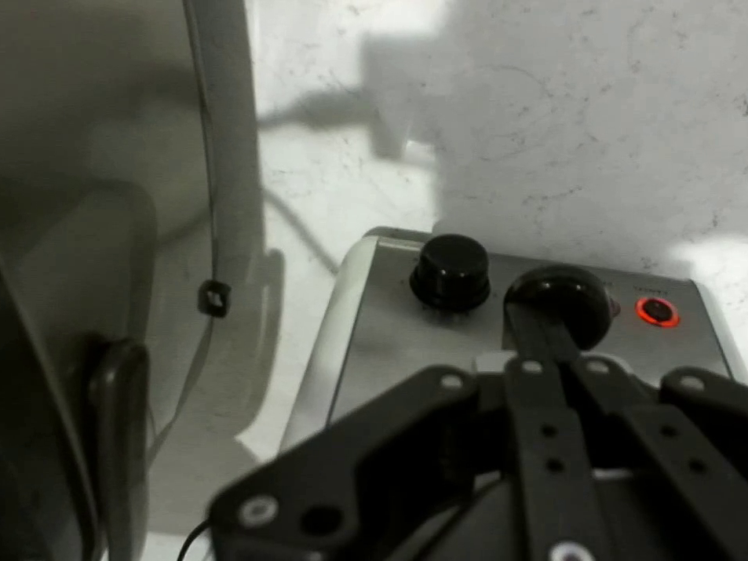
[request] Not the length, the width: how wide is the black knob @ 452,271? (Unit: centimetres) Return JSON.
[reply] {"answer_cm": 2.8}
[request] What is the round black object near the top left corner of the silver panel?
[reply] A knob
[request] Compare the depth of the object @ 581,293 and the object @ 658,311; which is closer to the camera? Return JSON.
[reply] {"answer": "object @ 581,293"}
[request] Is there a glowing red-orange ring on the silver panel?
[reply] Yes
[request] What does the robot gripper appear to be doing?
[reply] Turning a knob on an appliance
